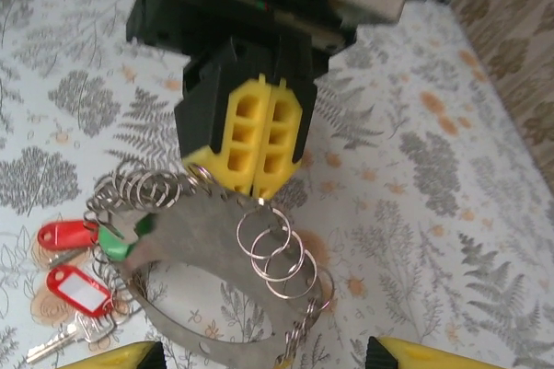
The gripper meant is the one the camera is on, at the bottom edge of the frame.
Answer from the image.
(1) Find: distance between gripper tips and the red-tagged key @ column 70, row 284.
Solution: Around 20.2 centimetres, I'd say.
(2) how much do we shift the wrist sideways to center the fingers on the silver key @ column 86, row 328
Solution: It comes to 11.7 centimetres to the left.
(3) What is the projected distance from the fingertips to the silver key @ column 86, row 328 along the approach direction?
Solution: Still 11.6 centimetres.
